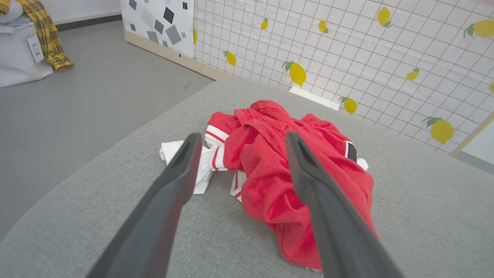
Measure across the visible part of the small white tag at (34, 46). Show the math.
True size ≈ 11.2 cm
Edges: (31, 36), (39, 61)
Size in the image = √((39 - 31)² + (61 - 36)²) = 26 px
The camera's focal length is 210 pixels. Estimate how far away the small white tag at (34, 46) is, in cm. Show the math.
Depth = focal length × true size / size in the image = 210 × 11.2 / 26 = 90.5 cm
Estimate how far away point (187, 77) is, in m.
1.18
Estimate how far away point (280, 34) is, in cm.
89.1
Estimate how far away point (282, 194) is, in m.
0.18
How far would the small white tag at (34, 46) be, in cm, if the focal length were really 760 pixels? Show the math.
Depth = focal length × true size / size in the image = 760 × 11.2 / 26 = 327.4 cm
